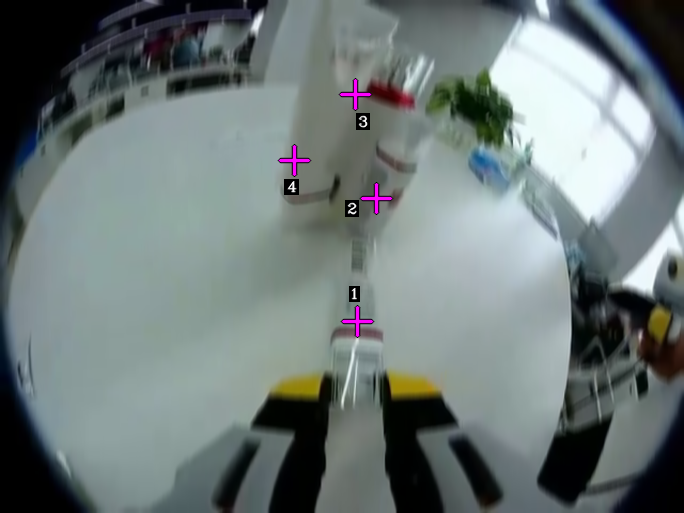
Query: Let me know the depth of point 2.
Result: Approx. 0.165 metres.
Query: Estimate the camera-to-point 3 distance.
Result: Approx. 0.112 metres.
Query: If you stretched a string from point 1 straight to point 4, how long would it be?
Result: Approx. 0.115 metres.
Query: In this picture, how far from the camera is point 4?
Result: Approx. 0.140 metres.
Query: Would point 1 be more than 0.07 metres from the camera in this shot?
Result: Yep.
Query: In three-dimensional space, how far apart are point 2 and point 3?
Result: Approx. 0.080 metres.
